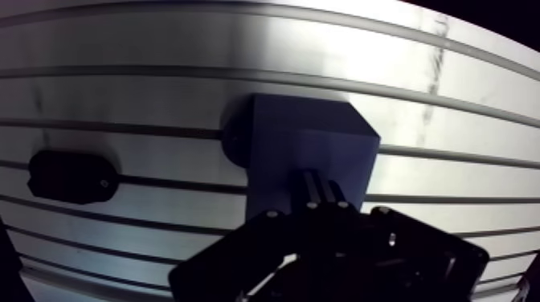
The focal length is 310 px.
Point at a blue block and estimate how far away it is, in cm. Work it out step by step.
Pixel: (312, 134)
Edges: (250, 155), (373, 166)
Span in pixels = sqrt((373 - 250)**2 + (166 - 155)**2) = 123 px
True span ~ 7.3 cm
Distance from the camera = focal length * true span / span in pixels = 310 * 7.3 / 123 = 18.4 cm
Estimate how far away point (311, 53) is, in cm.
21.4
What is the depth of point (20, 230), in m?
0.305
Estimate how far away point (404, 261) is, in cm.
8.8
